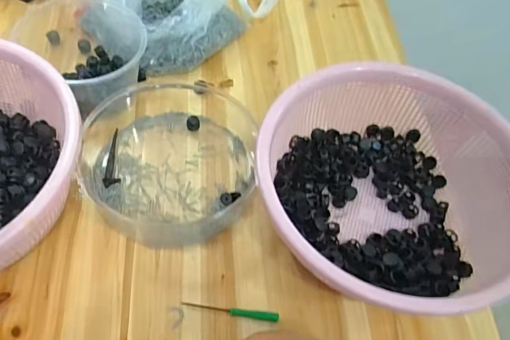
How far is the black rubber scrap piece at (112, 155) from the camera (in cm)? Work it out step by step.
Edges: (114, 129), (115, 184)
Real size across the view ≈ 6.5 cm
Apparent size = √((115 − 114)² + (184 − 129)²) = 55 px
Focal length ≈ 400 px
Distance from the camera = focal length × real size / apparent size = 400 × 6.5 / 55 = 47.3 cm
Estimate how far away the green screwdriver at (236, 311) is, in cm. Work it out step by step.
Edges: (181, 303), (280, 318)
Real size across the view ≈ 10.2 cm
Apparent size = √((280 − 181)² + (318 − 303)²) = 100 px
Distance from the camera = focal length × real size / apparent size = 400 × 10.2 / 100 = 40.8 cm
